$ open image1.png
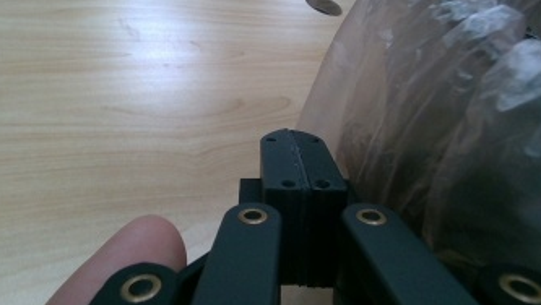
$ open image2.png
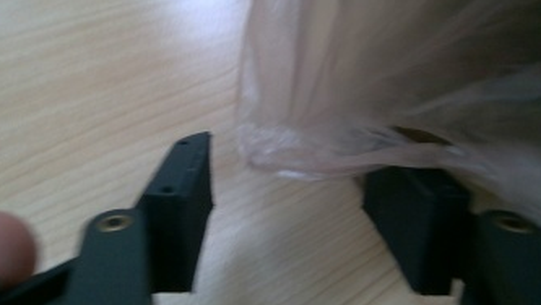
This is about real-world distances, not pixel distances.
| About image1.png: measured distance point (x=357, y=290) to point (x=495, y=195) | 3.4 cm |
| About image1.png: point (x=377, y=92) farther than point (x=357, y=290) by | 3.5 cm |
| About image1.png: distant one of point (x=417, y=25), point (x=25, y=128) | Point (x=25, y=128) |
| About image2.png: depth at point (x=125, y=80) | 18.1 cm |
